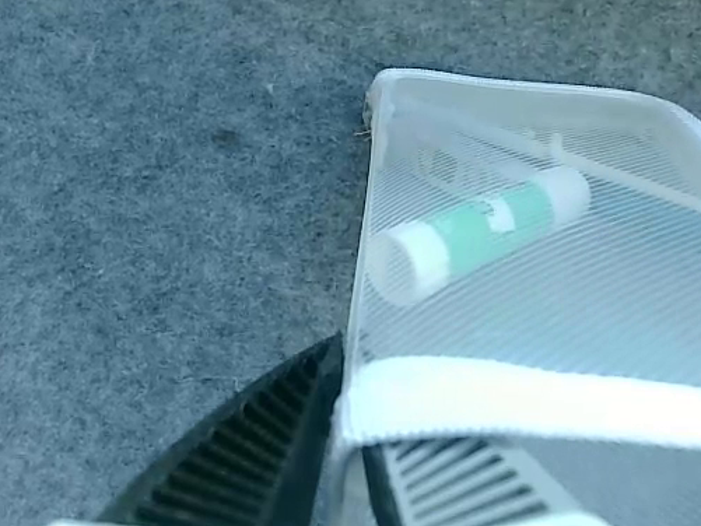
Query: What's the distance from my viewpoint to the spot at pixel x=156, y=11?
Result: Roughly 292 millimeters from the viewpoint.
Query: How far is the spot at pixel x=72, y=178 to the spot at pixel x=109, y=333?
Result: roughly 72 millimeters
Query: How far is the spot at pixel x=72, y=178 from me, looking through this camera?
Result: Approximately 284 millimeters.
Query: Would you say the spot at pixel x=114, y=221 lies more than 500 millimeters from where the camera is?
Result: no
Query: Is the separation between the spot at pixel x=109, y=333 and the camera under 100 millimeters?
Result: no
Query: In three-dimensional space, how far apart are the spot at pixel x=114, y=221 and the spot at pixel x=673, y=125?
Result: 237 millimeters or so.
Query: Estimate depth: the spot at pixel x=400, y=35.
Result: The camera is 280 millimeters from the spot at pixel x=400, y=35.
